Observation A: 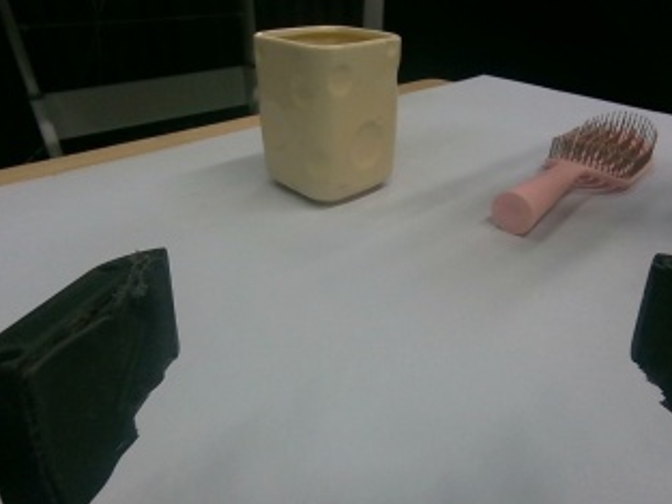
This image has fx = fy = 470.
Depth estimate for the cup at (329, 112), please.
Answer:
12 inches.
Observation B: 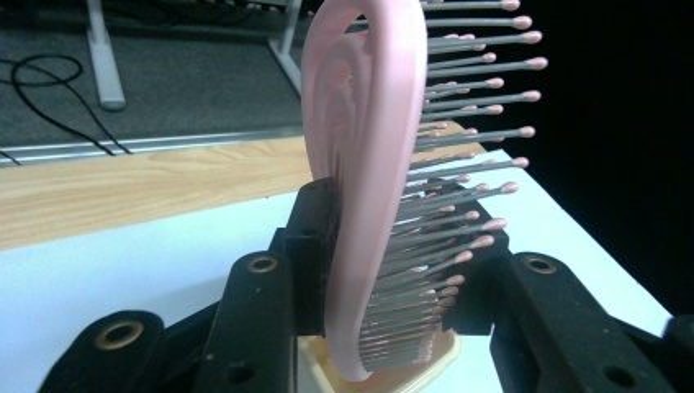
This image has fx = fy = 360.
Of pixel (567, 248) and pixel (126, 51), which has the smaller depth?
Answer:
pixel (567, 248)
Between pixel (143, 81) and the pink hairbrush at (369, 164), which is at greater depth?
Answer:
Pixel (143, 81) is deeper.
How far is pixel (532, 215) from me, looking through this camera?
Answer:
Approximately 18 inches.
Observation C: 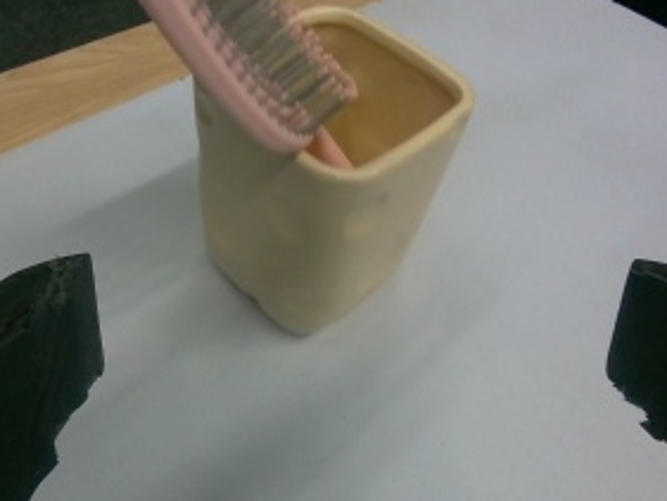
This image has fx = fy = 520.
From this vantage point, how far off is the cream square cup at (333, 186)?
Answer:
6 inches, roughly.
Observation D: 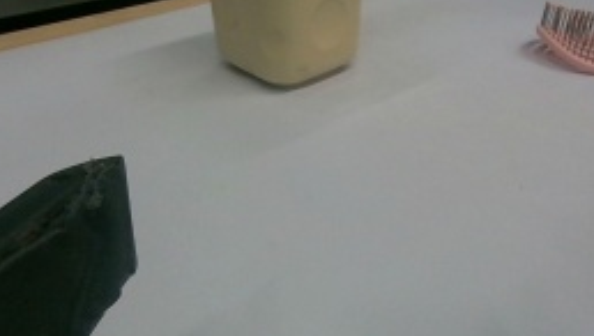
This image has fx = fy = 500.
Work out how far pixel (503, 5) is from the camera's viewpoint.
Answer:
Looks like 19 inches.
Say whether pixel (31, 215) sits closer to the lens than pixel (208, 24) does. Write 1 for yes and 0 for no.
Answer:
1
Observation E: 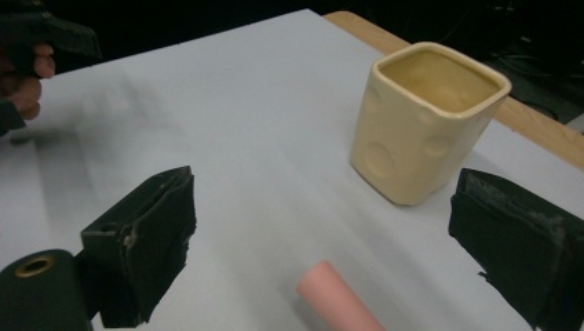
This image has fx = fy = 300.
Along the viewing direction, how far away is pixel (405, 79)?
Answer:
Its depth is about 10 inches.
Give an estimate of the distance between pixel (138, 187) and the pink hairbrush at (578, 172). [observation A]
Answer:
Somewhere around 13 inches.
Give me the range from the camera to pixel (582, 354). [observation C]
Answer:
Pixel (582, 354) sits about 10 inches away.
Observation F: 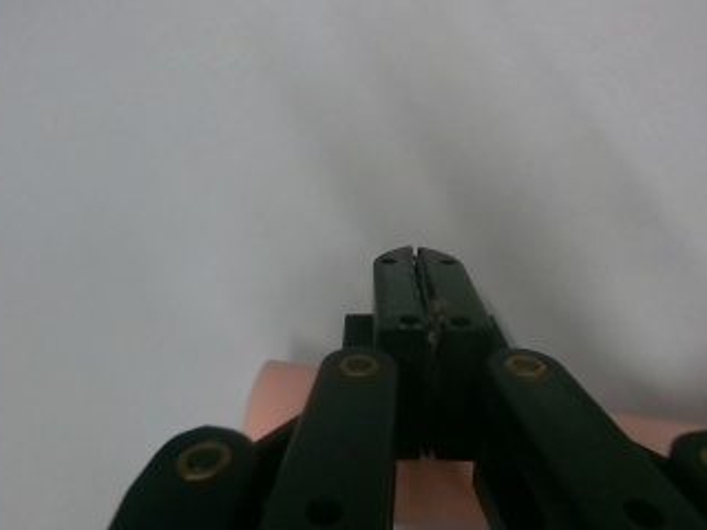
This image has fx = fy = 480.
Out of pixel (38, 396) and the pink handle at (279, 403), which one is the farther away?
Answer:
Pixel (38, 396) is farther.
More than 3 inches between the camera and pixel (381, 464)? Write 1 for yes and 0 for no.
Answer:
0
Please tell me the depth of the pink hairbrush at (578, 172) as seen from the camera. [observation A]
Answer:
Looks like 14 inches.
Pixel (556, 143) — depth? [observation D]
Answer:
I'd say 11 inches.
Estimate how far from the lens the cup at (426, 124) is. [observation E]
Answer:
About 8 inches from the camera.
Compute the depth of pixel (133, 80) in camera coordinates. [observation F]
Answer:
5 inches from the camera.
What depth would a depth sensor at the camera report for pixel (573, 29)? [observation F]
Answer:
Roughly 5 inches from the viewpoint.
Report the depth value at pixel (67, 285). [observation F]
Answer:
About 5 inches.
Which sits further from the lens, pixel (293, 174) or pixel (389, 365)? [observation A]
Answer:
Looks like pixel (293, 174).
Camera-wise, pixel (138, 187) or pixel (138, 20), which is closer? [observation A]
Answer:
Pixel (138, 187) is the nearer one.
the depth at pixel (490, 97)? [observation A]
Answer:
Approximately 24 inches.
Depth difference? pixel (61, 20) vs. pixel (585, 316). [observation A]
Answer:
Pixel (61, 20) sits 48 inches further back.
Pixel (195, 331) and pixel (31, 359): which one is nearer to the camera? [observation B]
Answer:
Pixel (195, 331) is closer to the camera.
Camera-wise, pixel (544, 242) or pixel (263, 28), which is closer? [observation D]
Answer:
Pixel (544, 242), it seems.
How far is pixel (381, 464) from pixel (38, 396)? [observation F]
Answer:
Just about 4 inches.
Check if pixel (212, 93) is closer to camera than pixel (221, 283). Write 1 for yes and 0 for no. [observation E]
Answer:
0
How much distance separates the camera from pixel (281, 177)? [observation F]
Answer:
Maybe 5 inches.
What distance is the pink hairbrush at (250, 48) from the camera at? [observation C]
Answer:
It's roughly 5 inches from the lens.
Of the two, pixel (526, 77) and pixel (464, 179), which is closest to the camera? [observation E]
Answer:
Pixel (464, 179) sits closer.
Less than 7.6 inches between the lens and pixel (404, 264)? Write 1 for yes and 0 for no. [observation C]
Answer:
0
